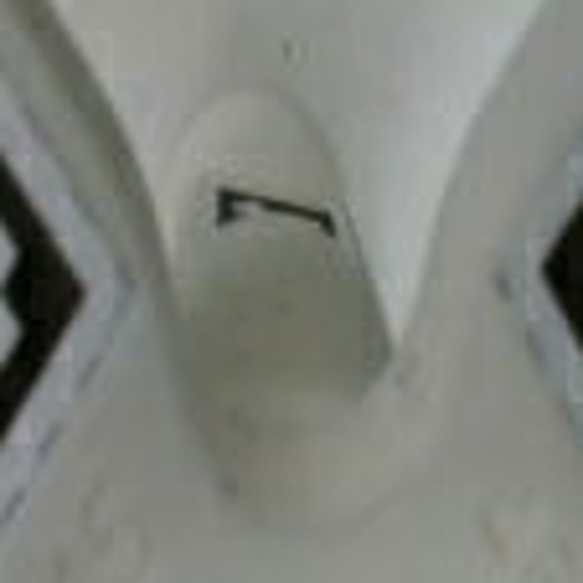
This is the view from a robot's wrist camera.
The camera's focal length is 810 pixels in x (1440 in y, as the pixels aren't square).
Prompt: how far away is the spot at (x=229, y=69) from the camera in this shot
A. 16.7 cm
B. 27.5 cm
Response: A

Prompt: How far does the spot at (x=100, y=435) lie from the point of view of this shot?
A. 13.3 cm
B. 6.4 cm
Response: B

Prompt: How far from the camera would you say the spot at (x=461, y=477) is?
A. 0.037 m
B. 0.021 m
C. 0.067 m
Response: C

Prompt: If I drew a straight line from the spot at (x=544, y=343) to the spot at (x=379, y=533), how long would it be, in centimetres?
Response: 1.6 cm.

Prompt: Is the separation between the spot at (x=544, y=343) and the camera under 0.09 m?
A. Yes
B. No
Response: A

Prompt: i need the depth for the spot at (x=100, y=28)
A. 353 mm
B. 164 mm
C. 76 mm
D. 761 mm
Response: B

